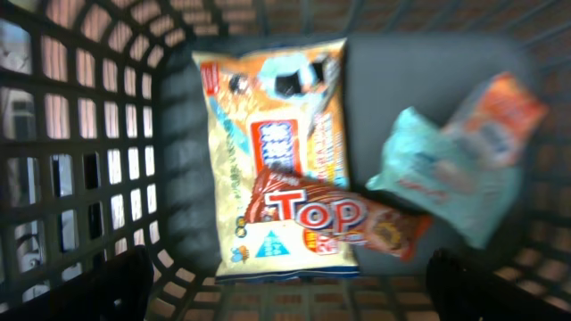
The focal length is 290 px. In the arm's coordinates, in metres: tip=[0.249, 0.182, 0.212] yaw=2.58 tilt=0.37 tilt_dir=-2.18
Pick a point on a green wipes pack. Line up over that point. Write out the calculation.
Green wipes pack: pixel (431, 174)
Where the gripper would land: (282, 187)
Gap right in the image ≈ 0.133 m
Gap up in the image ≈ 0.010 m
Image right, in the arm's axes = (cos(yaw), sin(yaw)) = (cos(2.58), sin(2.58)) = (-0.846, 0.533)
Image up, in the arm's axes = (-sin(yaw), cos(yaw)) = (-0.533, -0.846)
Move = gap right × image right + gap up × image up = 0.133 × (-0.846, 0.533) + 0.010 × (-0.533, -0.846) = (-0.118, 0.062) m
Target = tip + move = (0.249, 0.182) + (-0.118, 0.062) = (0.131, 0.244) m
Distance to move = √((-0.118)² + 0.062²) = 0.133 m
Already lined up (within 0.02 m)? 0.133 ≥ 0.02, so no
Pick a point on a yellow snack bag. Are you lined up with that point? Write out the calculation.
Yellow snack bag: pixel (272, 89)
Where the gripper would land: (282, 187)
Gap right in the image ≈ -0.009 m
Gap up in the image ≈ 0.082 m
Image right, in the arm's axes = (cos(yaw), sin(yaw)) = (cos(2.58), sin(2.58)) = (-0.846, 0.533)
Image up, in the arm's axes = (-sin(yaw), cos(yaw)) = (-0.533, -0.846)
Move = gap right × image right + gap up × image up = -0.009 × (-0.846, 0.533) + 0.082 × (-0.533, -0.846) = (-0.036, -0.074) m
Target = tip + move = (0.249, 0.182) + (-0.036, -0.074) = (0.213, 0.108) m
Distance to move = √((-0.036)² + (-0.074)²) = 0.082 m
Lined up (within 0.02 m)? 0.082 ≥ 0.02, so no
